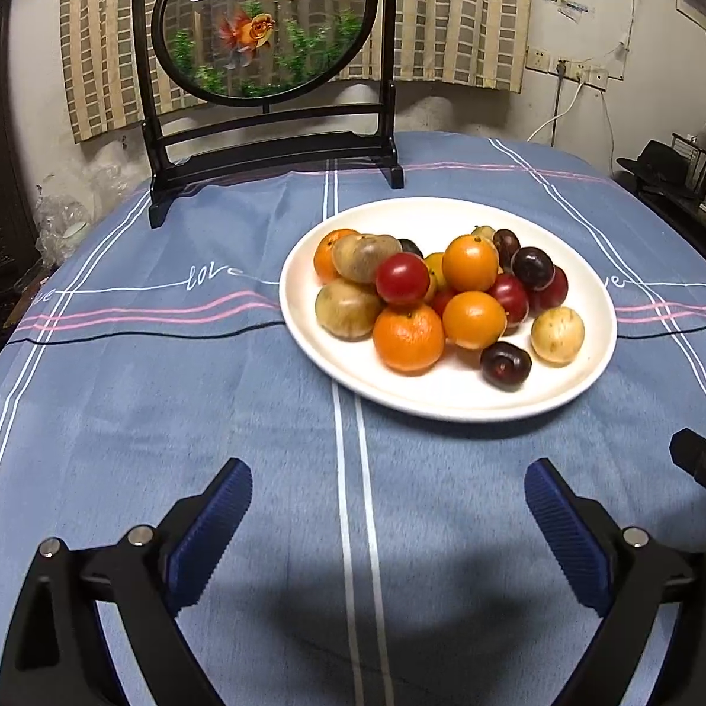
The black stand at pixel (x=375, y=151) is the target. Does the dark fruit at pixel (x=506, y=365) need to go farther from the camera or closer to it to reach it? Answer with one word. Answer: farther
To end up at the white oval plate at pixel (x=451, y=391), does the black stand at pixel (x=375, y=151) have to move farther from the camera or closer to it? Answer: closer
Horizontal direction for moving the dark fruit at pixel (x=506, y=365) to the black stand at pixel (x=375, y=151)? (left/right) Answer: left
